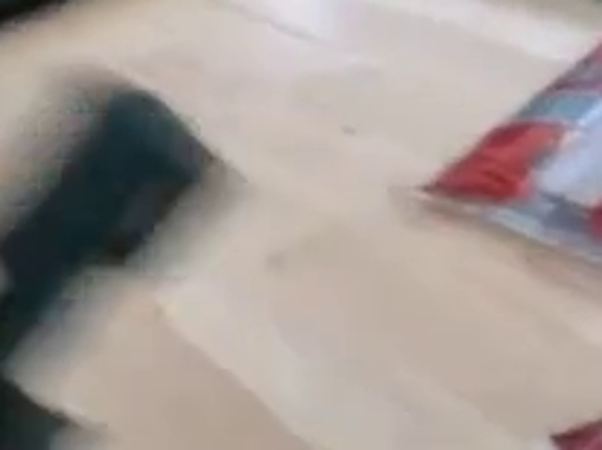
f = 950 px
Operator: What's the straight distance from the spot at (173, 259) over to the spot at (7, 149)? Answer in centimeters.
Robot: Around 13.8 centimeters, point to point.
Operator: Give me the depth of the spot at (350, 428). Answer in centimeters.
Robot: Depth: 29.4 centimeters.
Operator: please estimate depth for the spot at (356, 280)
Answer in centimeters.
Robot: That's 35.3 centimeters.
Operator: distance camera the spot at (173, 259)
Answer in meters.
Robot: About 0.371 meters.
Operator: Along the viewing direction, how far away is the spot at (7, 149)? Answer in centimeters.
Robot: The camera is 45.8 centimeters from the spot at (7, 149).
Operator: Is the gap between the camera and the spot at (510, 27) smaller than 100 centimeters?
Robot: yes
